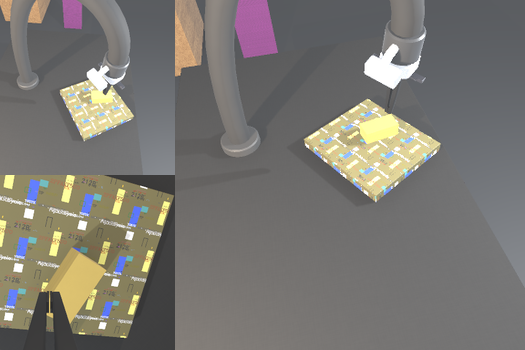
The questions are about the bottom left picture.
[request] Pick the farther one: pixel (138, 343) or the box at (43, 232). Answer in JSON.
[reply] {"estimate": "pixel (138, 343)"}
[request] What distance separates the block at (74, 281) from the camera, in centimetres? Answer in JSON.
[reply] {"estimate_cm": 22.8}
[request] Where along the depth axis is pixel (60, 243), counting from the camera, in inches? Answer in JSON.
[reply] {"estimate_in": 9.4}
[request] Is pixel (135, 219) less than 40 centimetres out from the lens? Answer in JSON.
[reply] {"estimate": true}
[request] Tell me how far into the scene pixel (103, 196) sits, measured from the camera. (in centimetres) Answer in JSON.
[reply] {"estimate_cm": 24.1}
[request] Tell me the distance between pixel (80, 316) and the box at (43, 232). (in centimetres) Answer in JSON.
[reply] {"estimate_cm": 12.6}
